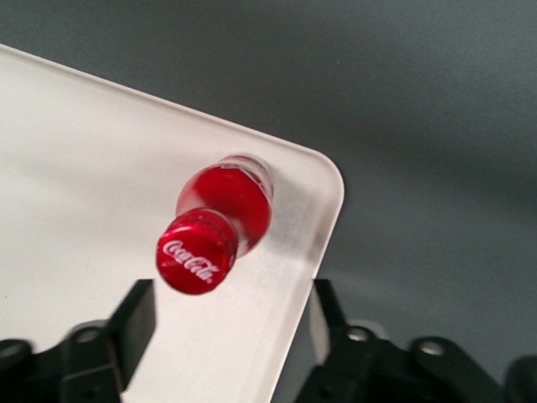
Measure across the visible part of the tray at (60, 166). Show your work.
True span ≈ 22.5 cm
Opposite edges: (58, 340), (142, 93)
Span in the image = √((142 - 58)² + (340 - 93)²) = 261 px
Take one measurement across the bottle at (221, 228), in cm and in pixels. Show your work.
True span ≈ 5.3 cm
Opposite edges: (181, 191), (247, 252)
Span in the image = √((247 - 181)² + (252 - 191)²) = 90 px
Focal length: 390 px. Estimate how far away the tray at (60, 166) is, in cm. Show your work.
Distance = focal length × true span / span in the image = 390 × 22.5 / 261 = 33.6 cm
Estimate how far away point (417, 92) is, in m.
0.311
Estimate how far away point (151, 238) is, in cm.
32.2
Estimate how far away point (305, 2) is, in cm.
30.9
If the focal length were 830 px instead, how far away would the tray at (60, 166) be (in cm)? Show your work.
Distance = focal length × true span / span in the image = 830 × 22.5 / 261 = 71.6 cm
